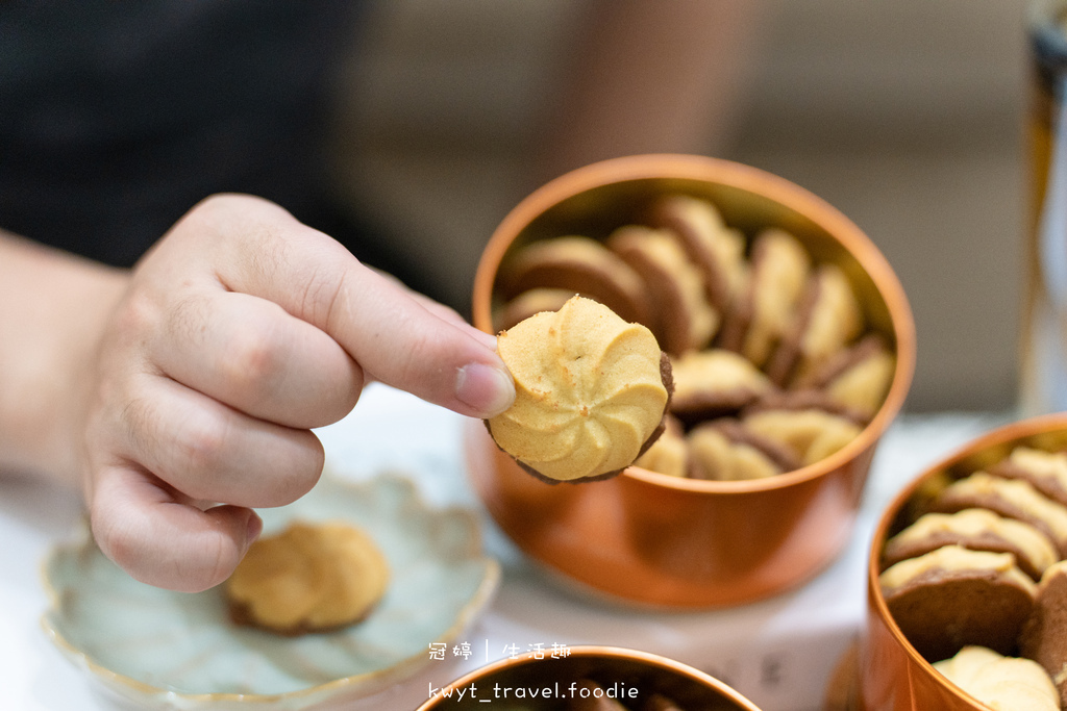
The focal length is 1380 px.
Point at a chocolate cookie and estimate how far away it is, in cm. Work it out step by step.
Position in the image: (974, 538)
Edges: (887, 540), (1053, 544)
Apparent size = sqrt((1053 - 887)^2 + (544 - 540)^2) = 166 px
True size ≈ 4.3 cm
Depth = focal length * true size / apparent size = 1380 * 4.3 / 166 = 35.7 cm
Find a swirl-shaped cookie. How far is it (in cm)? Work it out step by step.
Position in the image: (580, 392)
Edges: (544, 476), (615, 313)
Apparent size = sqrt((615 - 544)^2 + (476 - 313)^2) = 178 px
True size ≈ 4.0 cm
Depth = focal length * true size / apparent size = 1380 * 4.0 / 178 = 31.0 cm
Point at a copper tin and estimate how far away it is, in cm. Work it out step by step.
Position in the image: (668, 509)
Edges: (674, 606), (710, 158)
Apparent size = sqrt((710 - 674)^2 + (606 - 158)^2) = 449 px
True size ≈ 13.0 cm
Depth = focal length * true size / apparent size = 1380 * 13.0 / 449 = 40.0 cm
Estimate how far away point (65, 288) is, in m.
0.44
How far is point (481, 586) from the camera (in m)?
0.39
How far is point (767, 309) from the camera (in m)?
0.45
